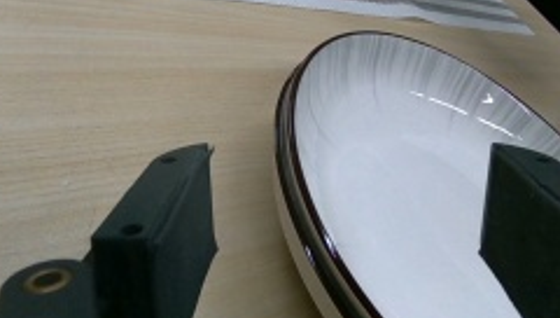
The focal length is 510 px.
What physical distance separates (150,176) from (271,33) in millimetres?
177

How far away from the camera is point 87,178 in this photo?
0.150 m

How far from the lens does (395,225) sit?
198 millimetres

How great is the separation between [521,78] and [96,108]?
342 millimetres

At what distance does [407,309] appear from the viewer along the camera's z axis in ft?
0.565

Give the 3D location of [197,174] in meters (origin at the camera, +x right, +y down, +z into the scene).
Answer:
(-0.014, 0.003, 0.089)

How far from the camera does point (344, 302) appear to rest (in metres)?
0.121

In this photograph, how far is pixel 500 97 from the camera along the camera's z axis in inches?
9.63

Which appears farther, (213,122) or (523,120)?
(523,120)

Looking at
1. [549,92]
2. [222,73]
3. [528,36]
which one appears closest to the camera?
[222,73]

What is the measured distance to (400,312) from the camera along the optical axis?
170 millimetres

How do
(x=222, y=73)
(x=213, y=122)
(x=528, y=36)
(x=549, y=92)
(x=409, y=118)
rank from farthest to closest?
(x=528, y=36) → (x=549, y=92) → (x=409, y=118) → (x=222, y=73) → (x=213, y=122)

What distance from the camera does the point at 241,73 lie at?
217mm

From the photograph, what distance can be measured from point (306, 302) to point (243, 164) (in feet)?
0.177

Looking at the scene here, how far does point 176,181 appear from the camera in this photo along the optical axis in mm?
83

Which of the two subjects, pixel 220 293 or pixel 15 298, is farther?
pixel 220 293

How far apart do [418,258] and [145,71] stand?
0.409ft

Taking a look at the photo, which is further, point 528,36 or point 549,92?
point 528,36

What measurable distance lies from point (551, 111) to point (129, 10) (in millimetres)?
322

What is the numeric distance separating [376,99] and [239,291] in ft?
0.379

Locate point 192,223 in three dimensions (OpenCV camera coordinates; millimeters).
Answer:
(-14, 11, 86)

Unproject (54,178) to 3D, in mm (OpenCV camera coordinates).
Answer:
(-63, 5, 145)

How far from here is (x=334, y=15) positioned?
296 millimetres
